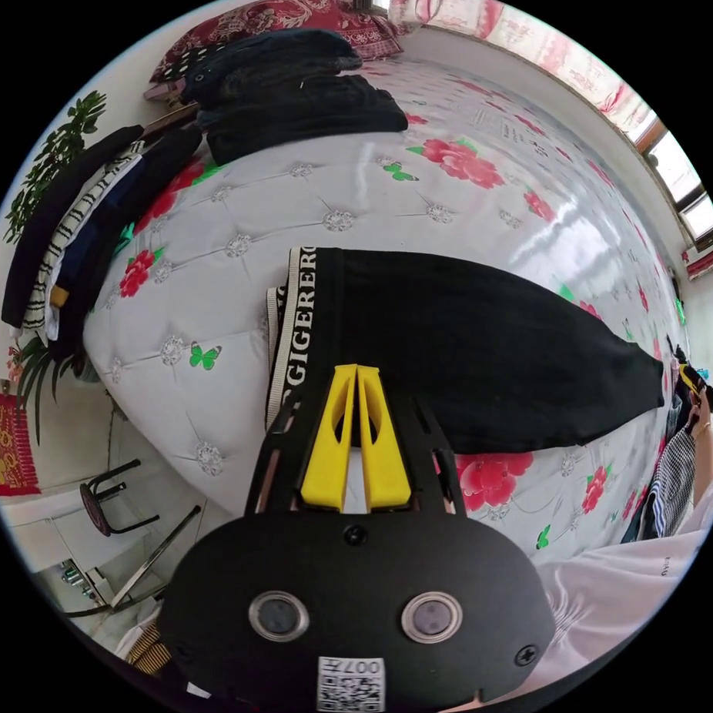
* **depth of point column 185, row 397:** 0.201 m.
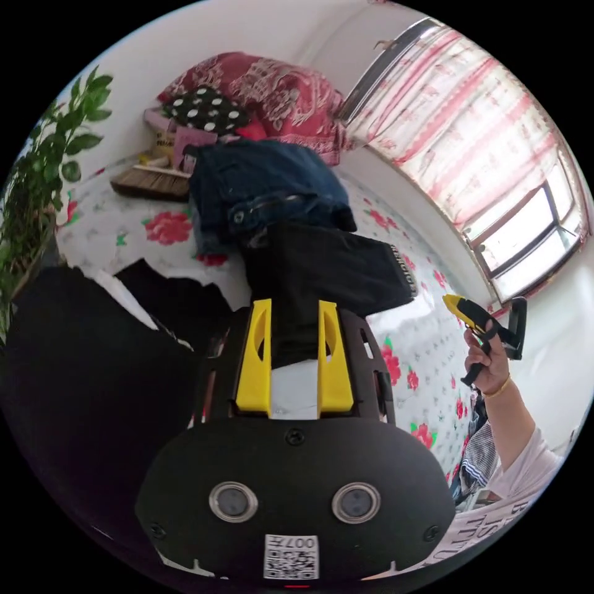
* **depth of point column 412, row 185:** 1.292 m.
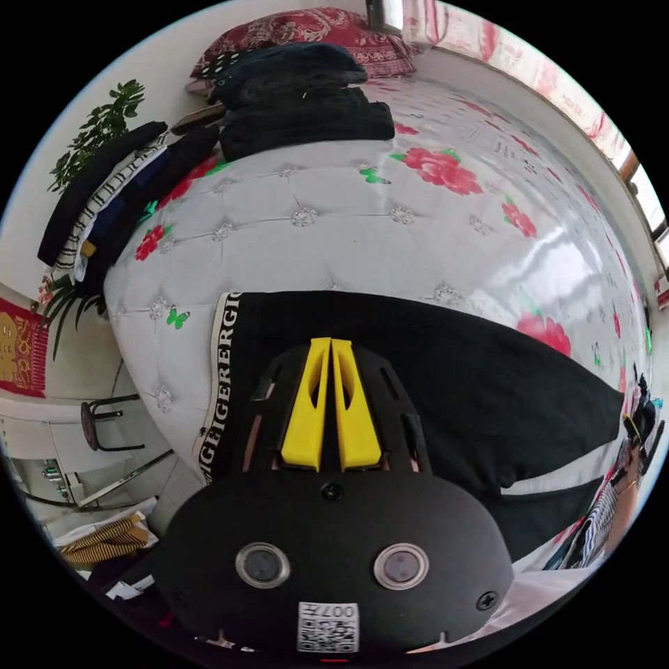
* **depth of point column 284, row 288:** 0.226 m.
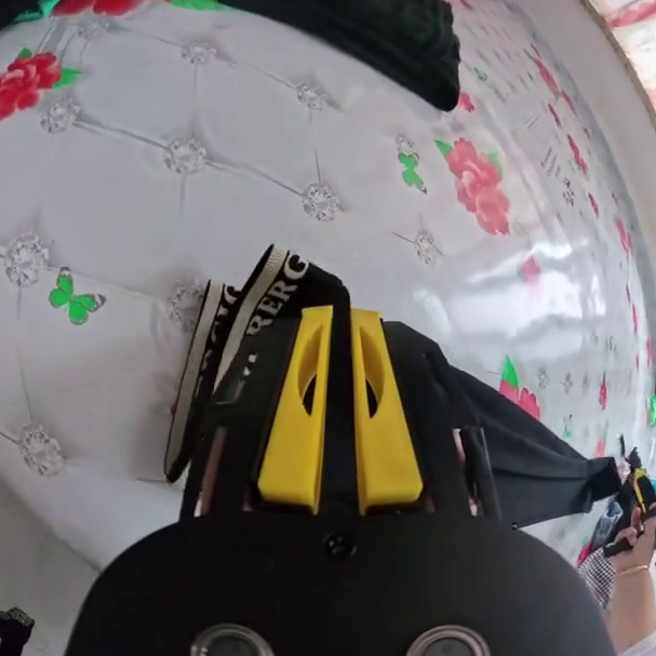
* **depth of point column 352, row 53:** 0.315 m.
